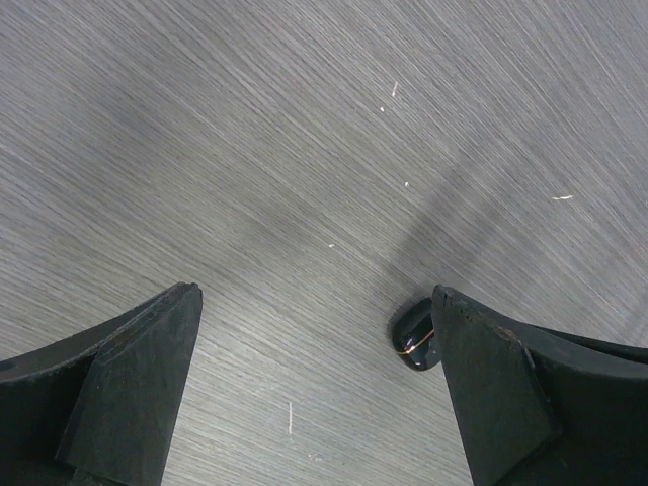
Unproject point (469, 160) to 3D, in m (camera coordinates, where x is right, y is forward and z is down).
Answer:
(0.112, 0.307, -0.065)

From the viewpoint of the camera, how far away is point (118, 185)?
0.23 meters

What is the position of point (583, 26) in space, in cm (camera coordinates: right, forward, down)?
(21.8, 33.1, -18.4)

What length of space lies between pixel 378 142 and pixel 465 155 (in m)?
0.07

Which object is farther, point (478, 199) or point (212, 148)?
point (478, 199)

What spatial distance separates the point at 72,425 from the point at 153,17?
8.89 inches

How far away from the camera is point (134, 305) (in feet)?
0.77

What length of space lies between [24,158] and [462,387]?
0.24m

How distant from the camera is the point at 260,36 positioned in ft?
0.80

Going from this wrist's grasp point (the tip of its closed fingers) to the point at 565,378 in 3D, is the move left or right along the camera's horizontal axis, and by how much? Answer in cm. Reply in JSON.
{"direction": "right", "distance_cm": 4.5}

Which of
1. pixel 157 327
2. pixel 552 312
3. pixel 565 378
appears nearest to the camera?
pixel 565 378

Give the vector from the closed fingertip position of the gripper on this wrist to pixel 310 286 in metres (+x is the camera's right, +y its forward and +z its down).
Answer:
(-0.007, 0.123, 0.010)

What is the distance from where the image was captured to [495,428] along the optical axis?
0.318 ft

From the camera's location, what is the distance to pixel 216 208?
0.806ft

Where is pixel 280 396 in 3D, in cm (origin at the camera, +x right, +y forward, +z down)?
(-3.0, 27.4, 10.4)

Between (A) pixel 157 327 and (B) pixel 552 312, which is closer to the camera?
(A) pixel 157 327

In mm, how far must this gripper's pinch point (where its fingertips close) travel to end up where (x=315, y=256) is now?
123

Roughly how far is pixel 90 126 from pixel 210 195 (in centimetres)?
7.4

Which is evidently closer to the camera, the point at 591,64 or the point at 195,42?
the point at 195,42

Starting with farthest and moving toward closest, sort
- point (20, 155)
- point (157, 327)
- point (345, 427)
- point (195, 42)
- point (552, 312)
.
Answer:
point (552, 312)
point (345, 427)
point (195, 42)
point (20, 155)
point (157, 327)

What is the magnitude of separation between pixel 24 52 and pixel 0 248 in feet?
0.34

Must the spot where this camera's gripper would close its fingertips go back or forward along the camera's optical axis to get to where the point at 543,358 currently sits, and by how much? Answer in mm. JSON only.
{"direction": "back", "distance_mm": 72}

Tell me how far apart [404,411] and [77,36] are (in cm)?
32.7

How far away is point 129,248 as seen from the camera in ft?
0.76

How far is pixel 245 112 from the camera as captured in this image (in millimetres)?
246

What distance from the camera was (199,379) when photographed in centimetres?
25.3

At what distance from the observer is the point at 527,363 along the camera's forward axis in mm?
82
